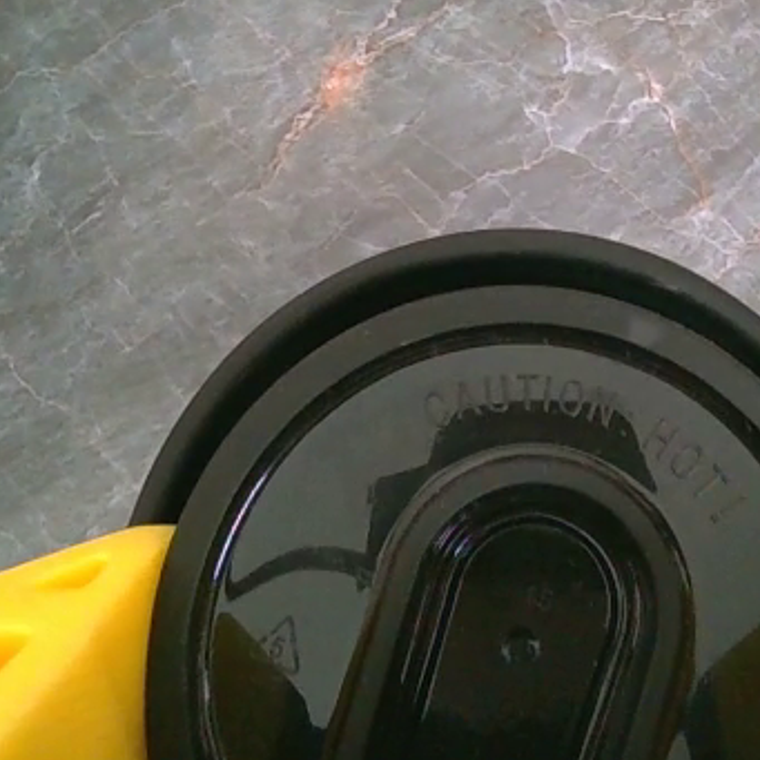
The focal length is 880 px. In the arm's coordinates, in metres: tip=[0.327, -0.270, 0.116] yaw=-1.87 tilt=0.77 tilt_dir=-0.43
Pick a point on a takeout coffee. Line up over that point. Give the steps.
Takeout coffee: pixel (518, 549)
Going straight down, the gripper lands at: (517, 584)
Gap right in the image ~ -0.001 m
Gap up in the image ~ 0.004 m
Image right, in the arm's axes = (cos(yaw), sin(yaw)) = (cos(-1.87), sin(-1.87)) = (-0.295, -0.956)
Image up, in the arm's axes = (-sin(yaw), cos(yaw)) = (0.956, -0.295)
Move = gap right * image right + gap up * image up = -0.001 * (-0.295, -0.956) + 0.004 * (0.956, -0.295) = (0.004, 0.000) m
New position = tip + move = (0.327, -0.270) + (0.004, 0.000) = (0.331, -0.270) m
Length of the move = sqrt(0.004**2 + 0.000**2) = 0.004 m
Already lined up (within 0.02 m)? 0.004 < 0.02, so yes
